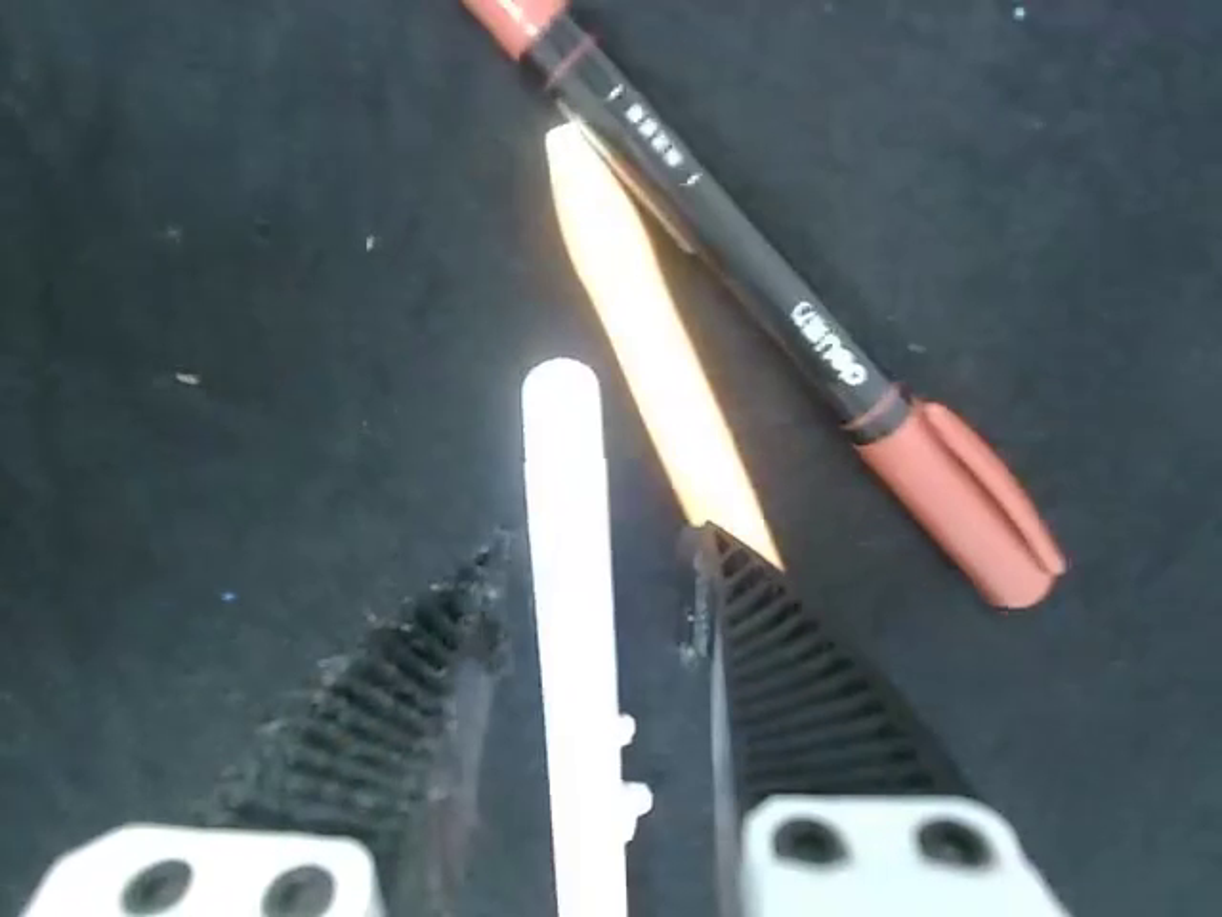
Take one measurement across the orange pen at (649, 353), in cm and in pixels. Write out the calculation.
Real size ≈ 1.2 cm
Edge pixels: (619, 366), (690, 337)
Size in the image = √((690 − 619)² + (366 − 337)²) = 77 px
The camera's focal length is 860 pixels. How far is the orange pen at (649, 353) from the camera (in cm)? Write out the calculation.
Distance from the camera = focal length × real size / size in the image = 860 × 1.2 / 77 = 13.4 cm
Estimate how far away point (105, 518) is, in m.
0.136
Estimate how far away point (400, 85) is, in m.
0.122
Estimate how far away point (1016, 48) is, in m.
0.126
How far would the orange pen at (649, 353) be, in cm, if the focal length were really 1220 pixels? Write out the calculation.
Distance from the camera = focal length × real size / size in the image = 1220 × 1.2 / 77 = 19.0 cm
